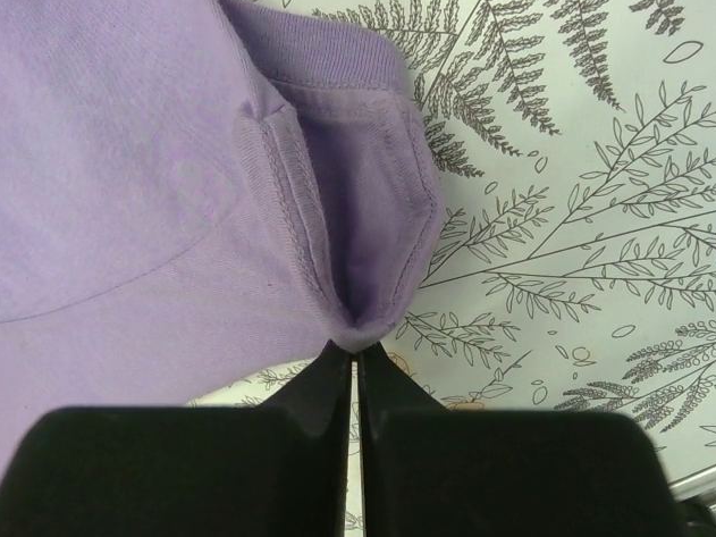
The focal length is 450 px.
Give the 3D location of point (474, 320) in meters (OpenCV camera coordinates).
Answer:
(0.044, 0.019, 0.166)

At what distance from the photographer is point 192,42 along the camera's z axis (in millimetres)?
145

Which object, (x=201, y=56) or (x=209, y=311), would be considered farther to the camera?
(x=209, y=311)

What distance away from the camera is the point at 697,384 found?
6.26 inches

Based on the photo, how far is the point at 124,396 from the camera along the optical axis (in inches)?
8.55

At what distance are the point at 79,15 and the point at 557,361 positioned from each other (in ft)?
0.68

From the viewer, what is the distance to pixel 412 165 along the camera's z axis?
0.14 metres

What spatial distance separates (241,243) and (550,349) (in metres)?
0.12

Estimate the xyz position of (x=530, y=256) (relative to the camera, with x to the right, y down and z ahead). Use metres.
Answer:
(0.059, -0.004, 0.153)

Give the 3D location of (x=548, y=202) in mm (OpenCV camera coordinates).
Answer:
(62, -22, 146)

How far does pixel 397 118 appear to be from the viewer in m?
0.14

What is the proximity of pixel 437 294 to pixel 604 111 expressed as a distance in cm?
7.9

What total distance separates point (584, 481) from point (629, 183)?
135 millimetres

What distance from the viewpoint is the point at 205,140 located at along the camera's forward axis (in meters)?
0.16

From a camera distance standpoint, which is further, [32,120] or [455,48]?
[32,120]

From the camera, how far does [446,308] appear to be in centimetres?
16.6

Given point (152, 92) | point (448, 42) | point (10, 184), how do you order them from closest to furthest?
point (448, 42) < point (152, 92) < point (10, 184)

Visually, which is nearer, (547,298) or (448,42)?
(448,42)

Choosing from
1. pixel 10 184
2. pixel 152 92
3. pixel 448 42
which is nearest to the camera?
pixel 448 42

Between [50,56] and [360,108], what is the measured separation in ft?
0.37

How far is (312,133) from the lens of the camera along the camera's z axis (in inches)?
5.96

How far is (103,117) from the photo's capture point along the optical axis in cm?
16.1
